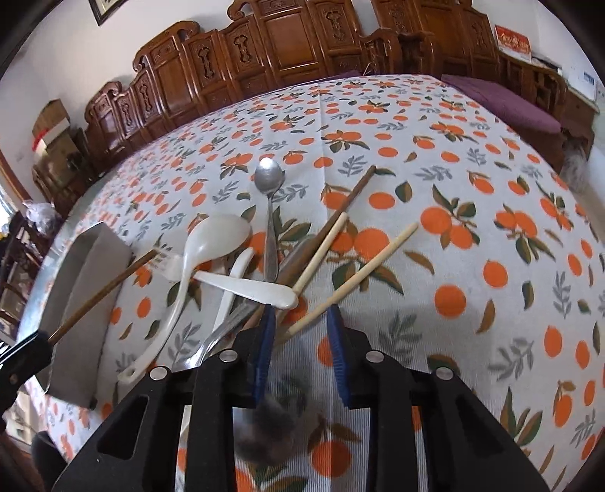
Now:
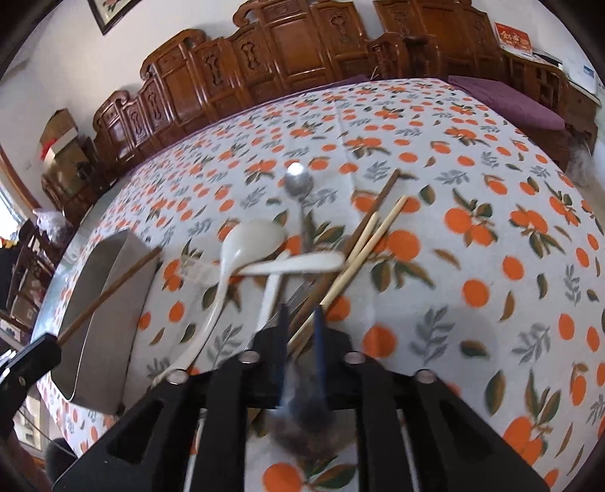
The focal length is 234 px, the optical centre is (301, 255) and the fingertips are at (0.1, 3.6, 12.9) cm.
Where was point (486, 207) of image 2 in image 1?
[468, 206]
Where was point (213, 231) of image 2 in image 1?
[184, 226]
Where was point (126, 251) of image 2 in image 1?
[99, 246]
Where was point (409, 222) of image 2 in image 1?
[381, 220]
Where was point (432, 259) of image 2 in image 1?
[402, 261]
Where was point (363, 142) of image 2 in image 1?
[343, 136]
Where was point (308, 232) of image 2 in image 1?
[274, 228]
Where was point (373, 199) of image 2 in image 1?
[345, 195]
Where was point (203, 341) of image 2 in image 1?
[165, 339]
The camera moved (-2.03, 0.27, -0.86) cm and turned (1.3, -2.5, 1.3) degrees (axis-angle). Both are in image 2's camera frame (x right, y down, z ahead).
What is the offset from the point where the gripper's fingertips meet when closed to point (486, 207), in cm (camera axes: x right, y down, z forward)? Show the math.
Same point in image 1: (468, 206)
Lens distortion: too large to triangulate
Estimated depth ≈ 15.1 cm
Right of the camera ≈ 15.9 cm
Down from the camera ≈ -4.1 cm
Offset = (right, down, depth) − fingertips = (15.9, -4.1, 15.1) − (0.1, 3.6, 12.9) = (15.8, -7.7, 2.2) cm
Between the fingers? no
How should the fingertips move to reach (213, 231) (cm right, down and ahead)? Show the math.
Same point in image 1: (184, 226)
Lens distortion: too large to triangulate
Estimated depth ≈ 24.0 cm
Right of the camera ≈ -9.6 cm
Down from the camera ≈ -2.6 cm
Offset = (right, down, depth) − fingertips = (-9.6, -2.6, 24.0) − (0.1, 3.6, 12.9) = (-9.7, -6.2, 11.1) cm
Between the fingers? no
